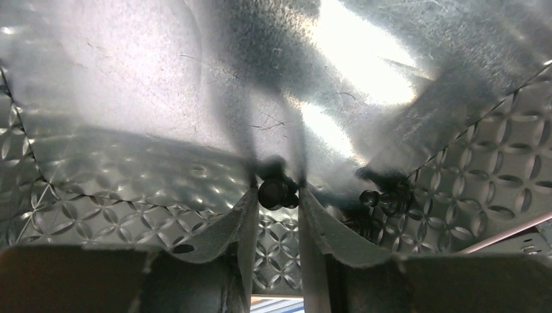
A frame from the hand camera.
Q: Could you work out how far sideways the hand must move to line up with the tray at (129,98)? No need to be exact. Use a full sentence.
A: Measured sideways from the fingers, the position of the tray at (129,98) is 53 mm to the left.
